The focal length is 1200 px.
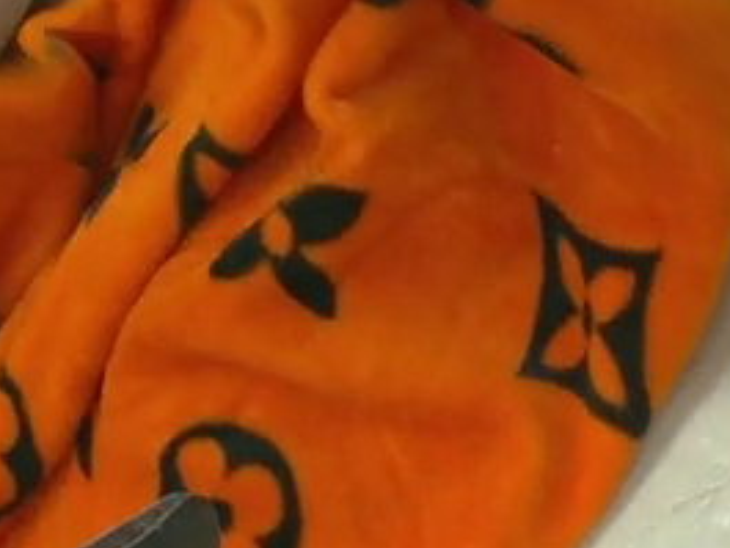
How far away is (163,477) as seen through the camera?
1.223 feet

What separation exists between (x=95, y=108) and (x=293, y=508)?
18.1cm

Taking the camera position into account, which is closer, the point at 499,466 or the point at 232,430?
the point at 499,466

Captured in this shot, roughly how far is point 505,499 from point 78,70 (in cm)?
23.1

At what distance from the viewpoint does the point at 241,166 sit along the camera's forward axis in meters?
0.367

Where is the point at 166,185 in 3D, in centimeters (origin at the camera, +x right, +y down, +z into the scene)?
(-5.8, -2.6, 38.1)

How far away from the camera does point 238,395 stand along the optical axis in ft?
1.175

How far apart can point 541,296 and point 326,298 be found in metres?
0.059

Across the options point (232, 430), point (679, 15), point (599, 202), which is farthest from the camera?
point (232, 430)

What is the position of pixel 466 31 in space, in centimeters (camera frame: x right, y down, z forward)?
(2.7, -6.1, 30.9)

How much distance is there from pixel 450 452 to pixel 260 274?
7.2 cm

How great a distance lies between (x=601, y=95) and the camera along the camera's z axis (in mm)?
287

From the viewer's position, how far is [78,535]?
422mm

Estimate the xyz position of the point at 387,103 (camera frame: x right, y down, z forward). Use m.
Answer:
(0.007, -0.043, 0.313)

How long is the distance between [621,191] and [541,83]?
3.4 centimetres

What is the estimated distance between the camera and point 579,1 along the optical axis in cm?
27.7

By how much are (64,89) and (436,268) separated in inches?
7.12

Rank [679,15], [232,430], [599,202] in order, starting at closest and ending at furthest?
[679,15]
[599,202]
[232,430]

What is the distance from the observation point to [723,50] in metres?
0.287

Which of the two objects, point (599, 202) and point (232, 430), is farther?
point (232, 430)

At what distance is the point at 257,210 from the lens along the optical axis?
34.6 cm

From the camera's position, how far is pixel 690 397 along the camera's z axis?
0.319 meters
